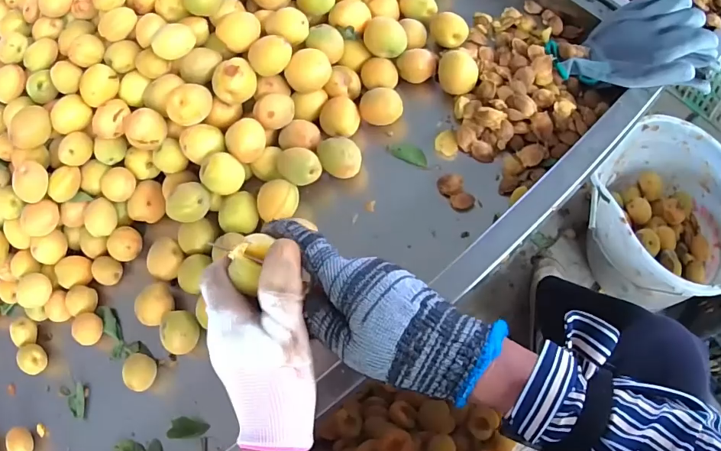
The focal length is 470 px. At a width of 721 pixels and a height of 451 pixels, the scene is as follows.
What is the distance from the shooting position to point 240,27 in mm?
472

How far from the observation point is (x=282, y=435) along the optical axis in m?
0.257

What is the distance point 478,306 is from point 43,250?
68.7 cm

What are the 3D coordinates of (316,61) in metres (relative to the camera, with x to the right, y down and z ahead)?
(-0.038, -0.171, 0.469)

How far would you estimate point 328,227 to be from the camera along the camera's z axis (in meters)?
0.474

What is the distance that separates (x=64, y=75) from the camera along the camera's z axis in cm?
43.8

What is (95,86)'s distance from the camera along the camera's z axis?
17.43 inches

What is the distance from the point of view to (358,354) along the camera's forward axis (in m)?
0.266

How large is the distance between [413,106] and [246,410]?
0.382 m

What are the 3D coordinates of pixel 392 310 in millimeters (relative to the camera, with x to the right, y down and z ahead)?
(19, 47, 265)

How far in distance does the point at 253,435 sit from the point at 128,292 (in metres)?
0.319

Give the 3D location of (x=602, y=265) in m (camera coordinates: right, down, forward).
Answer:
(0.403, 0.045, 0.701)

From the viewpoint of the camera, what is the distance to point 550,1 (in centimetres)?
53.1

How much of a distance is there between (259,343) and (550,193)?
0.288 m

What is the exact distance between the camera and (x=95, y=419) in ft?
1.422

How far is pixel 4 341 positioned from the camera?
49.9cm
